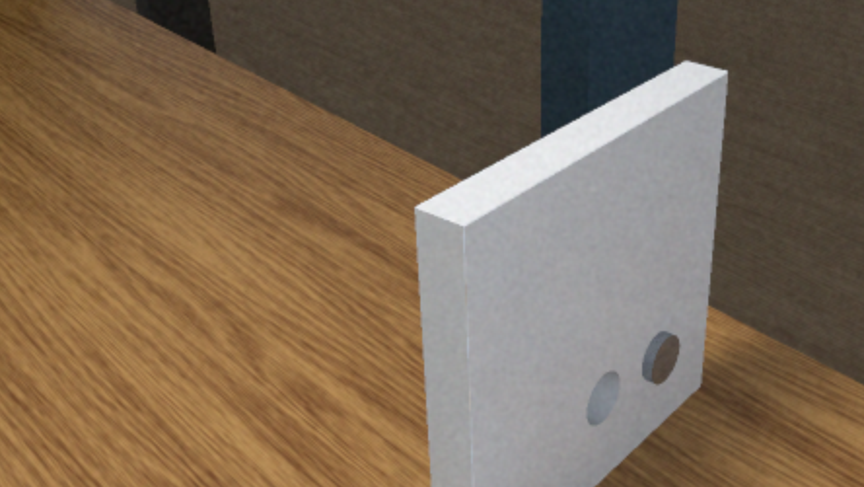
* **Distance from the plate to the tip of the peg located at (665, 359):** 0.6 cm
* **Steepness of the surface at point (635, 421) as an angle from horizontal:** 90°
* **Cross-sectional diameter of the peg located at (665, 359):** 2.8 cm
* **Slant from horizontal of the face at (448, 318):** 90°
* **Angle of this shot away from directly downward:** 61°
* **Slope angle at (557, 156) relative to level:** 1°
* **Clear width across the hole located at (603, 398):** 3.0 cm
